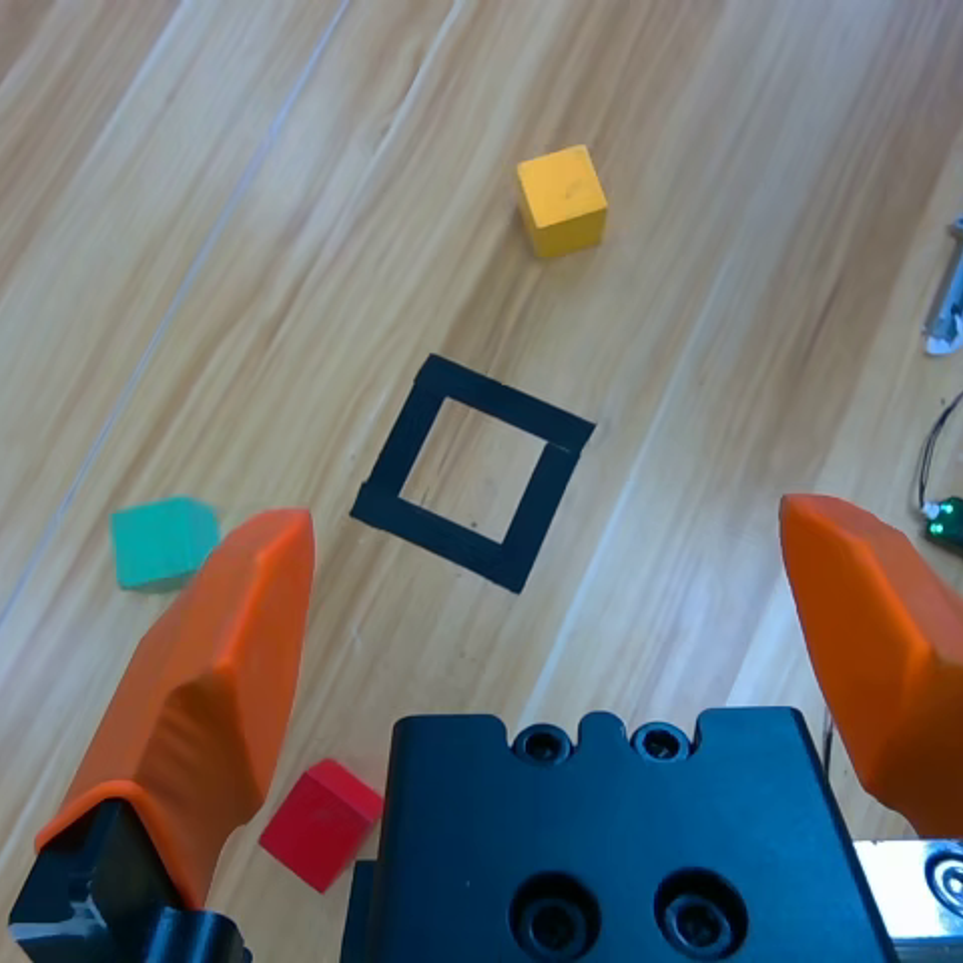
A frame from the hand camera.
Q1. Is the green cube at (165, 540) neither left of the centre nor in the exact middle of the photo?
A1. No.

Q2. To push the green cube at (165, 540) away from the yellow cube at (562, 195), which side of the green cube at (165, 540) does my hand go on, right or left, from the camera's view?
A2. Right.

